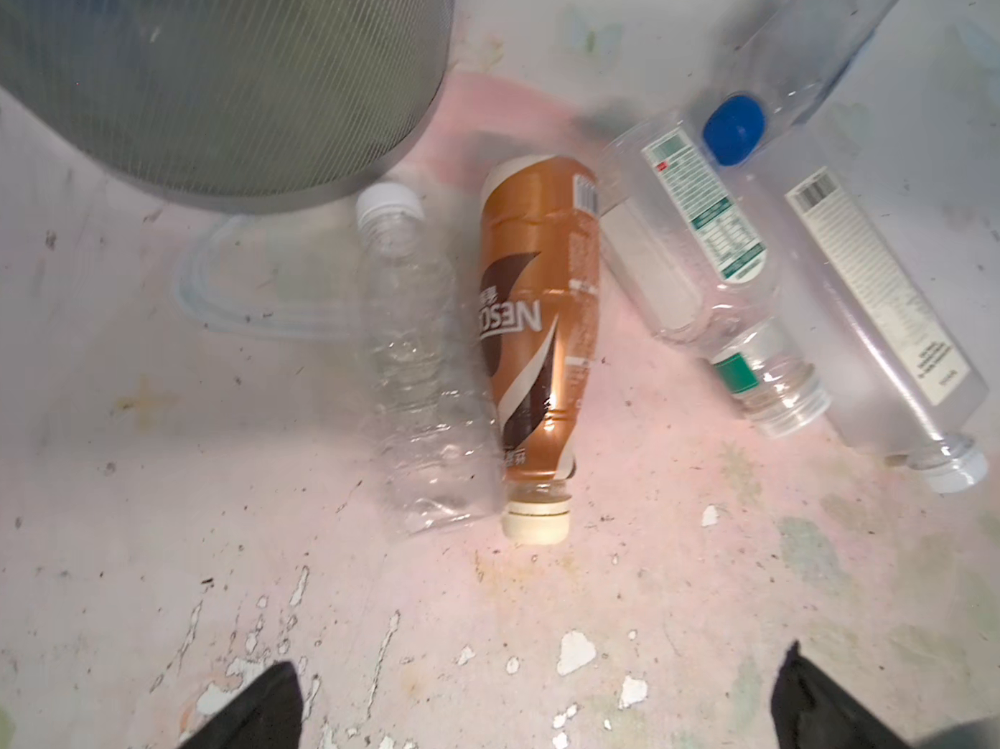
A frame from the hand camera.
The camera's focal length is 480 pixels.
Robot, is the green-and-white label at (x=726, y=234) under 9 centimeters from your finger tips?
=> no
